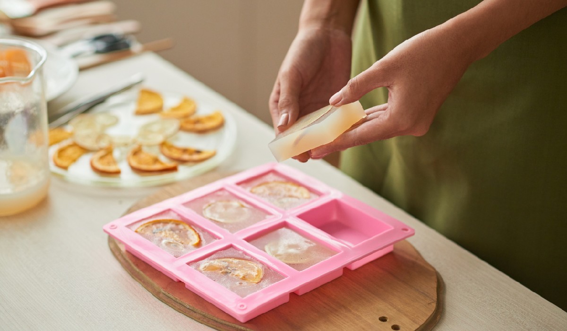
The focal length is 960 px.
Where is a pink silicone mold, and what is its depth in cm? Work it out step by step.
Position in the image: (260, 238)
Edge pixels: (107, 233), (411, 231)
Size in the image = √((411 - 107)² + (233 - 231)²) = 304 px
True size ≈ 27.1 cm
Depth = focal length · true size / size in the image = 960 · 27.1 / 304 = 85.6 cm
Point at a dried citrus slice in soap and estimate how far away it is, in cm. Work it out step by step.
Position in the image: (170, 233)
Edge pixels: (138, 226), (200, 239)
Size in the image = √((200 - 138)² + (239 - 226)²) = 63 px
True size ≈ 5.7 cm
Depth = focal length · true size / size in the image = 960 · 5.7 / 63 = 86.9 cm
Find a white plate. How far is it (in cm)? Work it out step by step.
Position in the image: (133, 127)
Edge pixels: (49, 159), (235, 132)
Size in the image = √((235 - 49)² + (159 - 132)²) = 188 px
True size ≈ 20.9 cm
Depth = focal length · true size / size in the image = 960 · 20.9 / 188 = 106.7 cm
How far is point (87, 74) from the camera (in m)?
1.26
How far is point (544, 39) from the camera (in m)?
0.89
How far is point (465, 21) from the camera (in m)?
0.82
